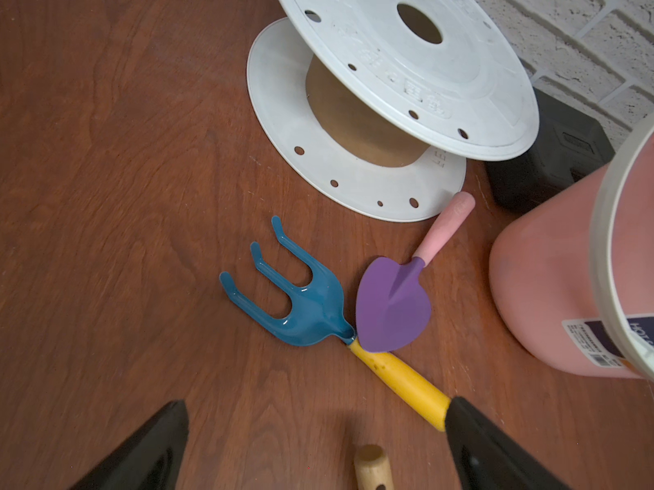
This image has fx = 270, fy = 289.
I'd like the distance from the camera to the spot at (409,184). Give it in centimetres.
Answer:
32.4
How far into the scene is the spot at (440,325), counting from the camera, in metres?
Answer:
0.270
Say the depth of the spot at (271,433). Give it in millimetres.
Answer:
182
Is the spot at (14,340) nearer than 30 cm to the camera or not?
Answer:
Yes.
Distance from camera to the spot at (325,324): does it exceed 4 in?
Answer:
Yes.
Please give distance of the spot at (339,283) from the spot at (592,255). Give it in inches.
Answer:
7.1
